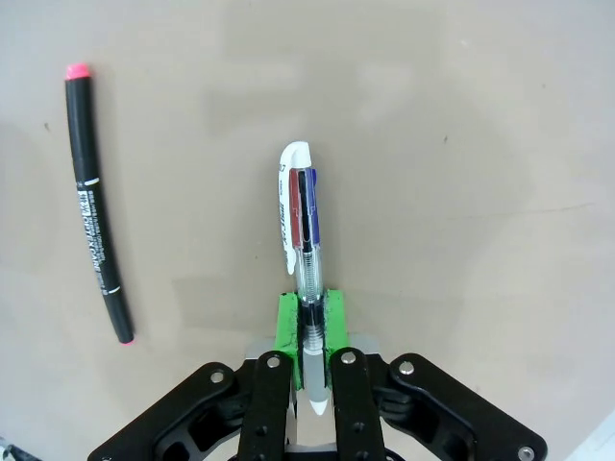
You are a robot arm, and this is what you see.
(1) How far is the point at (284,193) from me, looking through this camera? Use centimeters. Reply in plain English.
Solution: The z-distance from the camera to the point at (284,193) is 12.3 cm.
(2) Tell me if the point at (150,112) is farther away than the point at (92,310).
Solution: No
(3) With the point at (316,241) as zero, what's the depth of the point at (159,303)? Use centimeters. Reply in plain English.
Solution: The point at (159,303) sits deeper in the scene than the point at (316,241), by 2.1 cm.
